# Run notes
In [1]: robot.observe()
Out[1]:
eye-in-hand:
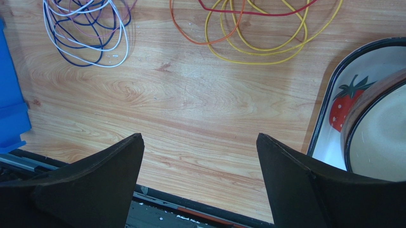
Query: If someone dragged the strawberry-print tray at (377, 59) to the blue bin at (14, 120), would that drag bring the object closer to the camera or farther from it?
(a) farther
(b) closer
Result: a
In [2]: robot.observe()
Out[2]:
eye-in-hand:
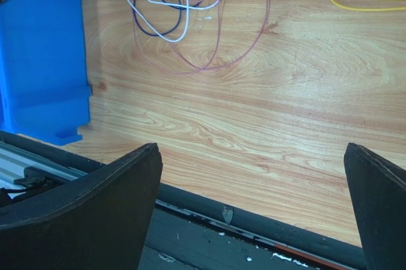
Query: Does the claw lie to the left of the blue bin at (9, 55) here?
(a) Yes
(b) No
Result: b
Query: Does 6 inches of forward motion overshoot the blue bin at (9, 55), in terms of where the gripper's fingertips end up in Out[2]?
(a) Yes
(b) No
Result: b
